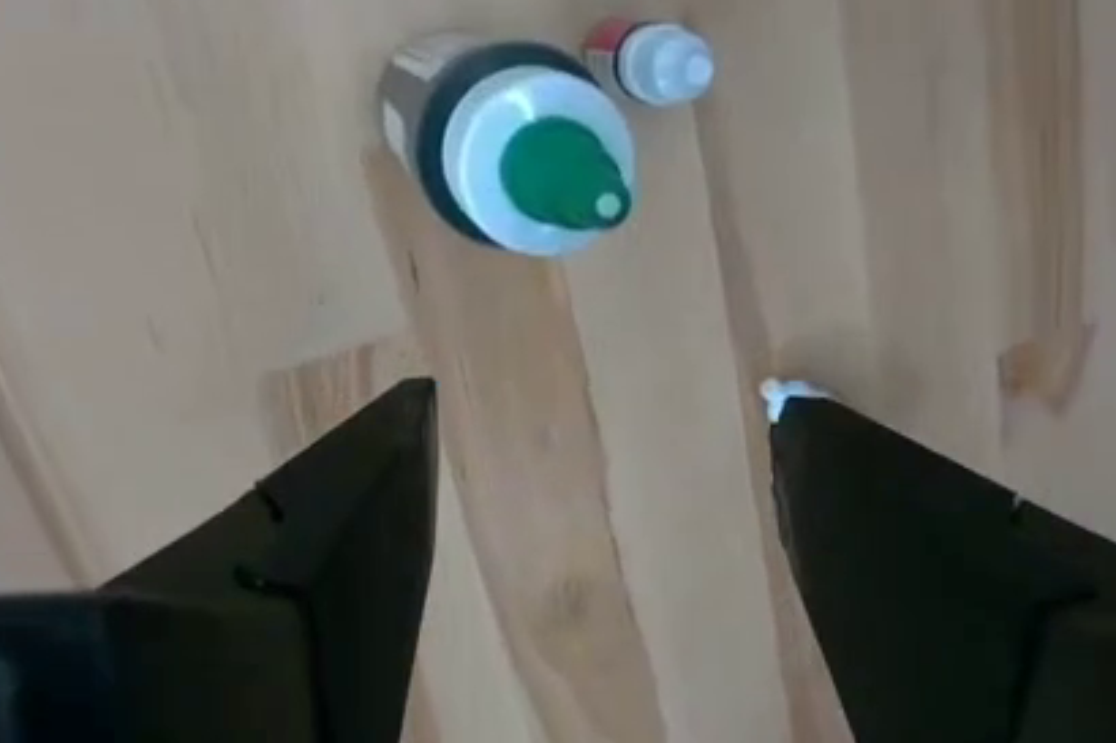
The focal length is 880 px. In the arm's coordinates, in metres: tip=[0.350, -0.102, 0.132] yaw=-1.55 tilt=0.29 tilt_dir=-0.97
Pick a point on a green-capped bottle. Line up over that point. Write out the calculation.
Green-capped bottle: pixel (526, 180)
Going straight down, the gripper lands at: (459, 258)
Gap right in the picture ≈ -0.006 m, after correcting for the viewing angle (in raw pixels, the point is right of the landing spot)
Gap up in the picture ≈ 0.028 m
Picture right, in the arm's axes = (cos(yaw), sin(yaw)) = (cos(-1.55), sin(-1.55)) = (0.021, -1.000)
Picture up, in the arm's axes = (-sin(yaw), cos(yaw)) = (1.000, 0.021)
Move = gap right * picture right + gap up * picture up = -0.006 * (0.021, -1.000) + 0.028 * (1.000, 0.021) = (0.028, 0.007) m
Target = tip + move = (0.350, -0.102) + (0.028, 0.007) = (0.378, -0.095) m
Distance to move = sqrt(0.028^2 + 0.007^2) = 0.029 m
Lined up before moving (within 0.02 m)? 0.029 >= 0.02, so no
